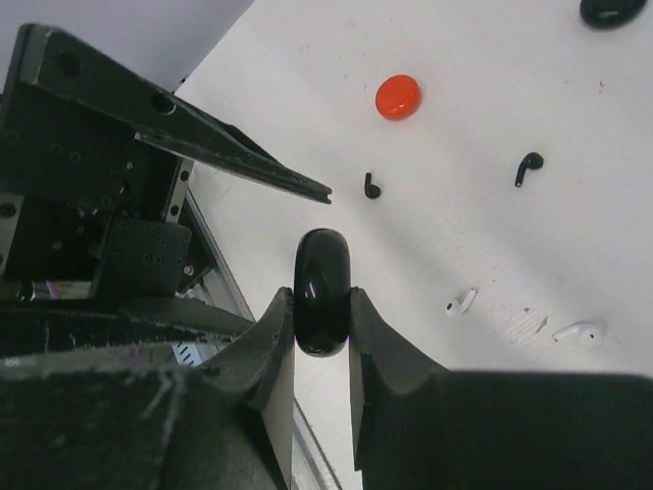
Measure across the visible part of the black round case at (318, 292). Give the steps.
Real size ≈ 1.9 cm
Endpoints: (294, 292), (350, 292)
Apparent size = 350 - 294 = 56 px
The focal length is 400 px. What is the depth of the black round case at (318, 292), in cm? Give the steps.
Depth = focal length * real size / apparent size = 400 * 1.9 / 56 = 13.6 cm
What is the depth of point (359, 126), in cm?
45.9
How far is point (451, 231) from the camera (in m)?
0.377
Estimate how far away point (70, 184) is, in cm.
16.2
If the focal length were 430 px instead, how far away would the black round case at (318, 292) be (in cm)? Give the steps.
Depth = focal length * real size / apparent size = 430 * 1.9 / 56 = 14.6 cm
